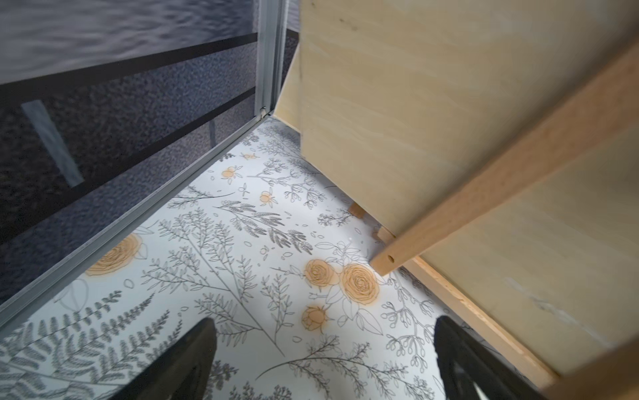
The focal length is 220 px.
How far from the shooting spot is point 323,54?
17.1 cm

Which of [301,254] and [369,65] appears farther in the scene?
[301,254]

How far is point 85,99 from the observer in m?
0.183

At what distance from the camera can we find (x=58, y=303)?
15.2cm

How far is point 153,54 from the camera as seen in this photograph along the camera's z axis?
22.4 cm

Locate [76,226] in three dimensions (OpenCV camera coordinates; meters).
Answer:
(-0.235, 0.024, 0.213)

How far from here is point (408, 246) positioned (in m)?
0.186

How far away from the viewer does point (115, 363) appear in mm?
139

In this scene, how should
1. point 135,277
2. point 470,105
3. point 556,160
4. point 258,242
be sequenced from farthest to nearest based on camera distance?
point 258,242
point 135,277
point 470,105
point 556,160

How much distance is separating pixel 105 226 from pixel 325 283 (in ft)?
0.802

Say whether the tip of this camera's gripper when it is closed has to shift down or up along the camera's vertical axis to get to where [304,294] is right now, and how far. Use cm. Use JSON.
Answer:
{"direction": "down", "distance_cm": 2.8}

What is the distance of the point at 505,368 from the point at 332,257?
17.0cm

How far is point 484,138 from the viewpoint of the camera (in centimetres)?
12.6

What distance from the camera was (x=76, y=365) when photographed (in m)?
0.134

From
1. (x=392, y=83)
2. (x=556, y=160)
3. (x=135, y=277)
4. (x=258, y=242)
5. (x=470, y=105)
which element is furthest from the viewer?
(x=258, y=242)

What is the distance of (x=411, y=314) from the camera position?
0.685 ft

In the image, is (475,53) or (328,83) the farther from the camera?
(328,83)

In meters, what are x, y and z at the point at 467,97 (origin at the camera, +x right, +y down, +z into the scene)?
(0.079, -0.051, 0.122)

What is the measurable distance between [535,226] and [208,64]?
1.214 ft

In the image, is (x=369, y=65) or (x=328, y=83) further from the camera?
(x=328, y=83)

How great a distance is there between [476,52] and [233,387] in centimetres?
22.8

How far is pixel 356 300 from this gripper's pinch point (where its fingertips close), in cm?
12.0

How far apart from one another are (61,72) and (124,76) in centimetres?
4.7

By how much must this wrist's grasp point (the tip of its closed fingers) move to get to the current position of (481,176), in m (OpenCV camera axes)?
(0.087, -0.062, 0.028)

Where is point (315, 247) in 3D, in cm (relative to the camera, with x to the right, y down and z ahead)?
(-0.8, 4.8, 23.3)

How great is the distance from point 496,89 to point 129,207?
1.159ft

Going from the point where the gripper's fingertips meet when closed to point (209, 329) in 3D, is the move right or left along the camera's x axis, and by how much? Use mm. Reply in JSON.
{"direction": "left", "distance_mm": 46}
